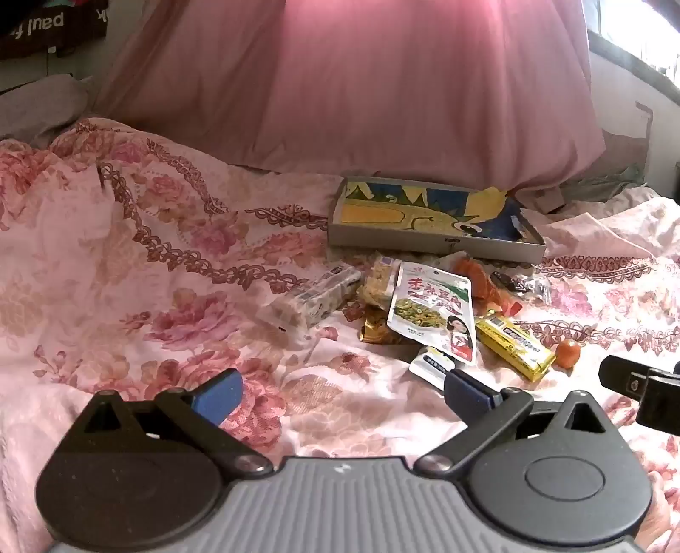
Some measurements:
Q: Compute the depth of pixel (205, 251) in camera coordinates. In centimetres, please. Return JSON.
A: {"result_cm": 47.2}
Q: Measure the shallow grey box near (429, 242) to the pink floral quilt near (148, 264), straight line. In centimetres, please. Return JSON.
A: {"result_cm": 43.4}
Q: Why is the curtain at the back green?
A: It isn't green; the curtain at the back is pink.
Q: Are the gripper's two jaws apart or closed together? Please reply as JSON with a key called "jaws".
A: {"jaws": "apart"}
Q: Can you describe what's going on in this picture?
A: A dark gripper with two jaws reaches in over a bed covered in pink floral fabric. A small pile of packaged snacks lies on the bed in front of a shallow box with a blue and yellow interior. A pink curtain hangs behind, with bright light coming in at the upper right.
